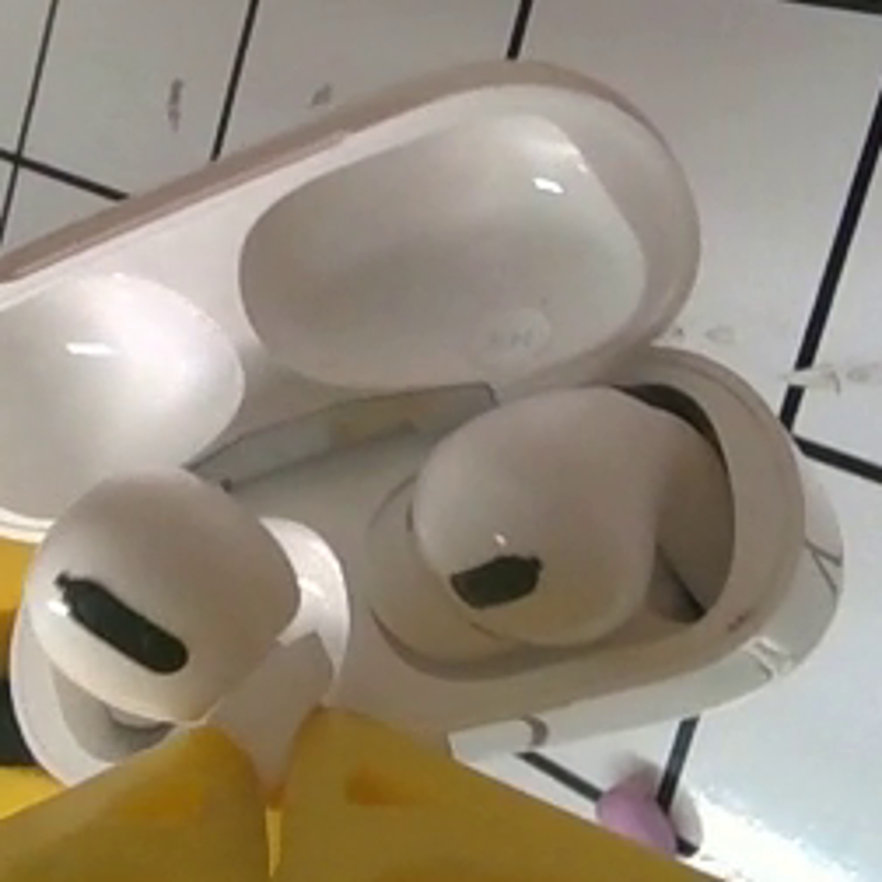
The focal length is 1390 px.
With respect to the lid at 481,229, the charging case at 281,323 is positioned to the left in the frame.
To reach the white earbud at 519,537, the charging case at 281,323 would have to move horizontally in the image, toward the right.
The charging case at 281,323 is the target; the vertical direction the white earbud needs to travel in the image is up.
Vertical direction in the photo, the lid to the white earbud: down.
